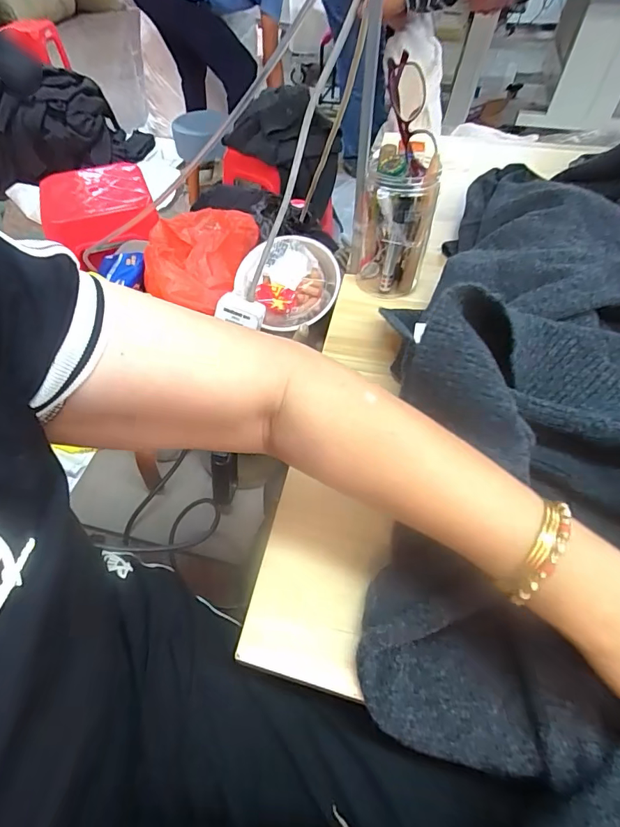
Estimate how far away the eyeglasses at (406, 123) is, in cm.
48.4
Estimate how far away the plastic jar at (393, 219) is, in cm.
55.8
